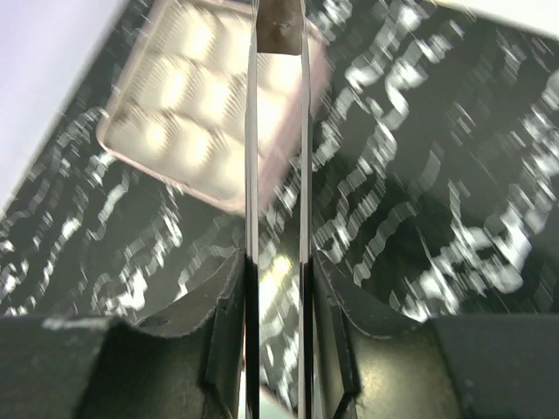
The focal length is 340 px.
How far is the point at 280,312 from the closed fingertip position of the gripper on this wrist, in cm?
19.1

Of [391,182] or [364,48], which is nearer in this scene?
[391,182]

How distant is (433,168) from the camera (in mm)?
306

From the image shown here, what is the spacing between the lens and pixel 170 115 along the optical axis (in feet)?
1.16

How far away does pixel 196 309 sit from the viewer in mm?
84

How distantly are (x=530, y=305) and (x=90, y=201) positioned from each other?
0.46 m

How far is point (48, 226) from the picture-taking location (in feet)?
1.38

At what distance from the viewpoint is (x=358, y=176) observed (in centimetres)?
32.4

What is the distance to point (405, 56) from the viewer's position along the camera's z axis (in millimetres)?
328

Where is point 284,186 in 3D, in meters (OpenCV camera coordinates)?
(0.001, -0.027, 0.343)

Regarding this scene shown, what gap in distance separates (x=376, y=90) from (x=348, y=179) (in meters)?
0.09

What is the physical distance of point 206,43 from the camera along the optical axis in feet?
1.18

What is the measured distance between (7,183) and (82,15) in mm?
247

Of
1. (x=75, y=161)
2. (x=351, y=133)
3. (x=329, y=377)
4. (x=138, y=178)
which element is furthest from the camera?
(x=75, y=161)

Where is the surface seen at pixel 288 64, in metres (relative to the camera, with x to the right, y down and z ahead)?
(0.006, -0.147, 0.335)

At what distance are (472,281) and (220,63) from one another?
0.31 metres

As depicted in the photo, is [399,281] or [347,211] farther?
[347,211]

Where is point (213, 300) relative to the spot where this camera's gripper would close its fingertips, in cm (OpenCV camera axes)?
(-1.7, 0.4, -5.9)

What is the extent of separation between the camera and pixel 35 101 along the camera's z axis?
0.46 meters

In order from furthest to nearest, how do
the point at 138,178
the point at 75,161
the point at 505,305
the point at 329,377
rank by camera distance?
the point at 75,161 > the point at 138,178 > the point at 505,305 > the point at 329,377

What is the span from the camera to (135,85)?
0.36 m

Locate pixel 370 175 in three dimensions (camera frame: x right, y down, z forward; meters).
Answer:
(0.082, -0.036, 0.321)

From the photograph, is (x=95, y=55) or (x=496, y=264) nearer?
(x=496, y=264)

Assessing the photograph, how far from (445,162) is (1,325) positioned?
1.067 ft

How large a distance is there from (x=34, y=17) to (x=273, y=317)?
46.1cm

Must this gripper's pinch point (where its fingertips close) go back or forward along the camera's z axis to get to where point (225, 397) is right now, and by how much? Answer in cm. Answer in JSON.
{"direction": "back", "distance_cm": 7.2}

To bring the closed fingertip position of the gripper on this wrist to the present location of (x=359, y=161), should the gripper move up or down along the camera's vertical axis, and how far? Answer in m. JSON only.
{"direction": "up", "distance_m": 0.069}
